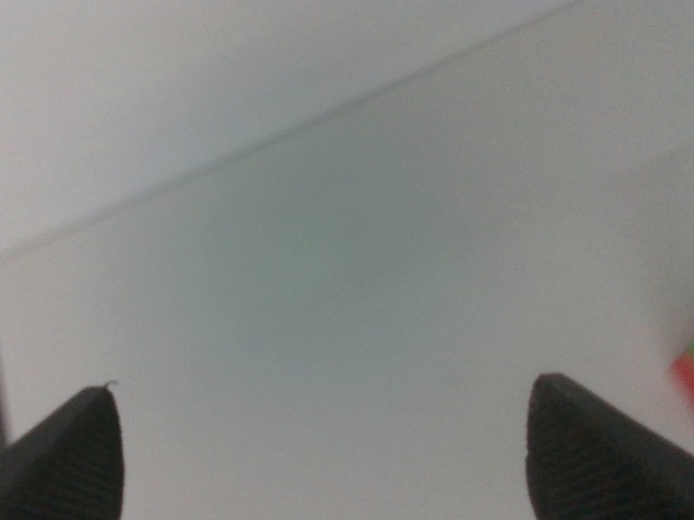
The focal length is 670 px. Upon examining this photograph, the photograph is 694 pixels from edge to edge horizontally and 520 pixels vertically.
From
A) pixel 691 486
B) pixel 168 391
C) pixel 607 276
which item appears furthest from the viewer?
pixel 168 391

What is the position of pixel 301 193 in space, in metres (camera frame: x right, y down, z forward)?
(-0.040, -0.058, 0.581)

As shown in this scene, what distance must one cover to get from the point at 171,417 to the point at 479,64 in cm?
39.8

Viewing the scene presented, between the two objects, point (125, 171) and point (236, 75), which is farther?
point (125, 171)

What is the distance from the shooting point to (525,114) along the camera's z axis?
1.857 ft

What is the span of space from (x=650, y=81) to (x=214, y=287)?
0.39 metres

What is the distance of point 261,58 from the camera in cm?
51.2

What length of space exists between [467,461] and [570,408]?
0.38m

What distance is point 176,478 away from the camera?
1.648 ft

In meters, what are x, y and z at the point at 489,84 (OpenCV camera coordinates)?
(0.122, -0.151, 0.585)

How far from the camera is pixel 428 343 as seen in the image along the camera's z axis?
504mm

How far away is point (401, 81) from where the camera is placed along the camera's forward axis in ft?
1.98

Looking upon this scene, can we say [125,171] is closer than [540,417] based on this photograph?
No

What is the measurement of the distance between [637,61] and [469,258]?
0.716 feet

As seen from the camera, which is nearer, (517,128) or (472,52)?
(517,128)

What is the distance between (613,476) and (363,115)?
0.53 meters

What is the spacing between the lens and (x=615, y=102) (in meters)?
0.55

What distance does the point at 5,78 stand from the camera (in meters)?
0.44

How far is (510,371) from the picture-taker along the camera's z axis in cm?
48.4

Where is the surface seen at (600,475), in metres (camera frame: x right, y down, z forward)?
(0.035, 0.030, 0.096)

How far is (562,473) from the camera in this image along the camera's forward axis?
10.7cm

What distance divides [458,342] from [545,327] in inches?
2.43

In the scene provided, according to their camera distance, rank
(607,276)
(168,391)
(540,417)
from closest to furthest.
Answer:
(540,417), (607,276), (168,391)
